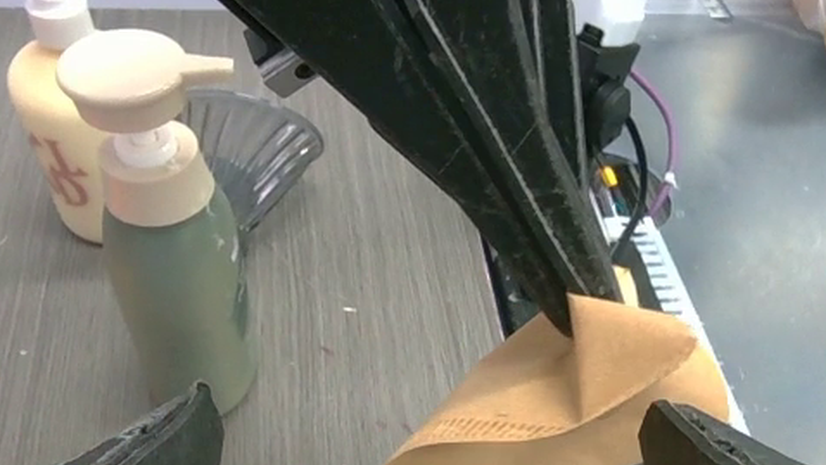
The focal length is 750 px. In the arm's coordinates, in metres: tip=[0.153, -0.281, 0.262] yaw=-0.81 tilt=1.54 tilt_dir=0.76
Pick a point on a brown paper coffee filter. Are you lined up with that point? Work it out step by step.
Brown paper coffee filter: pixel (529, 433)
Where the gripper would land if lowered straight down: (435, 415)
Gap right in the image ≈ 0.016 m
Gap up in the image ≈ -0.014 m
Image right, in the arm's axes = (cos(yaw), sin(yaw)) = (cos(-0.81), sin(-0.81)) = (0.689, -0.724)
Image up, in the arm's axes = (-sin(yaw), cos(yaw)) = (0.724, 0.689)
Move = gap right * image right + gap up * image up = 0.016 * (0.689, -0.724) + (-0.014) * (0.724, 0.689) = (0.001, -0.021) m
Target = tip + move = (0.153, -0.281) + (0.001, -0.021) = (0.154, -0.302) m
Distance to move = sqrt(0.001^2 + (-0.021)^2) = 0.021 m
Lined up (within 0.02 m)? 0.021 >= 0.02, so no
